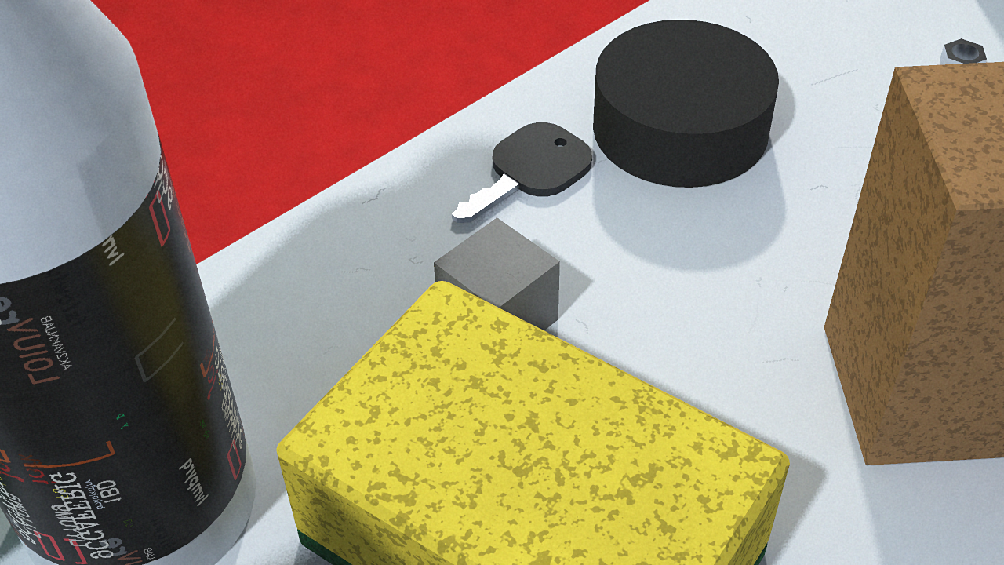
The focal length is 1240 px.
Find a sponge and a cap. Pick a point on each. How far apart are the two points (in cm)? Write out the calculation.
Sponge: pixel (518, 456), depth ≈ 27.1 cm
Cap: pixel (684, 102), depth ≈ 37.9 cm
Difference across the image ≈ 10.6 cm
Depth difference = 37.9 − 27.1 = 10.8 cm
Distance = √(difference across the image² + depth difference²) = √(10.6² + 10.8²) = 15.1 cm
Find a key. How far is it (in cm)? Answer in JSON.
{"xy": [531, 167], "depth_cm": 38.8}
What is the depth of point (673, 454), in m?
0.270
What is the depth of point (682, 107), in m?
0.377
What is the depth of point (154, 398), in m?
0.250
